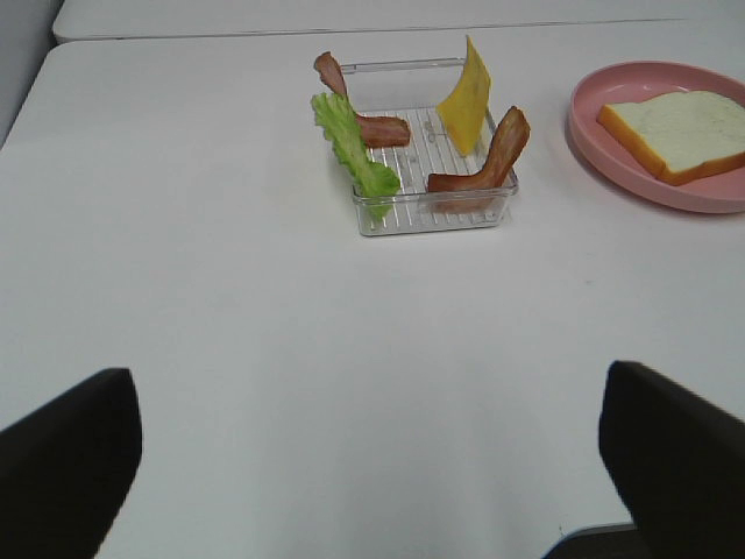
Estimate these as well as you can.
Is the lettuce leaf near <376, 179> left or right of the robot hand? Right
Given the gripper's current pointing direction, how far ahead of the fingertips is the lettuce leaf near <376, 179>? 15.0 inches
